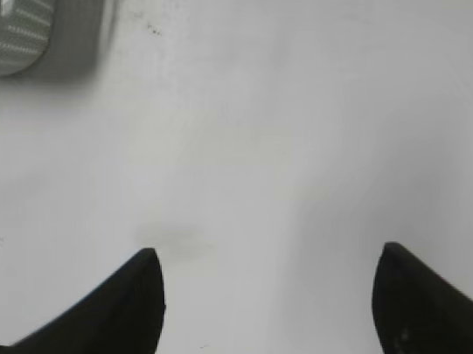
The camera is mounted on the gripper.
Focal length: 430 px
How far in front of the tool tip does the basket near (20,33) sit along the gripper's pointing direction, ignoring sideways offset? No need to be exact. Approximately 19 cm.
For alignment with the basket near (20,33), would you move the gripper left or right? Left.
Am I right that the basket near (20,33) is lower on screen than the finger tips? No.
